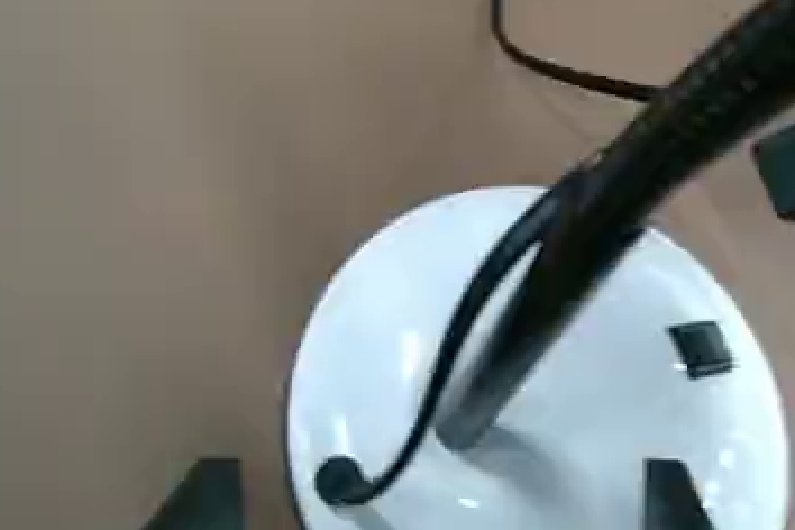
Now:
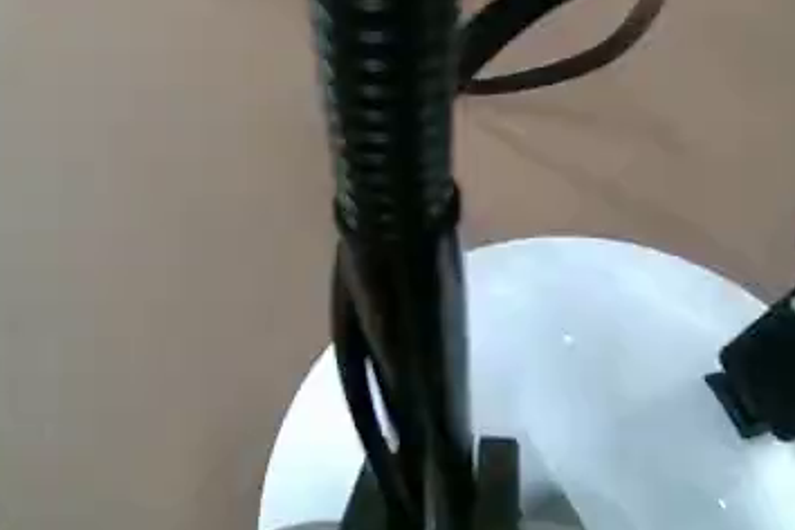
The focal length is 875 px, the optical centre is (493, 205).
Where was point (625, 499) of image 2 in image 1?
[654, 420]
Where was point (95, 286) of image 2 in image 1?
[205, 177]
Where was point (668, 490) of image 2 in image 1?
[686, 417]
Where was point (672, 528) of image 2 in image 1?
[687, 447]
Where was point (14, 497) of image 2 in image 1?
[142, 355]
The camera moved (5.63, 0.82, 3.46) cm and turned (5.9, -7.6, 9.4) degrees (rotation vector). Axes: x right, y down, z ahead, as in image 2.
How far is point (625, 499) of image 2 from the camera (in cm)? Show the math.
Match in image 1: (654, 420)
Lens distortion: small
Corrected for the turn = (654, 420) rotated by (-5.9, 7.6, -9.4) degrees = (828, 487)
Disparity in x = 828 - 625 = 203 px
Pixels from centre = 828 - 493 = 335 px
Depth = (focal length * move right - pixels from centre * move ahead) / disparity = (875 * 5.63 - 335 * 3.46) / 203 = (4926.25 - 1159.1) / 203 = 3767.15 / 203 = 18.6 cm
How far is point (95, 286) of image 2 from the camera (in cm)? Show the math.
Match in image 1: (205, 177)
Lens distortion: small
Corrected for the turn = (205, 177) rotated by (-5.9, 7.6, -9.4) degrees = (334, 303)
Disparity in x = 334 - 95 = 239 px
Pixels from centre = 334 - 493 = -159 px
Depth = (focal length * move right - pixels from centre * move ahead) / disparity = (875 * 5.63 - (-159) * 3.46) / 239 = (4926.25 - (-550.14)) / 239 = 5476.39 / 239 = 22.9 cm
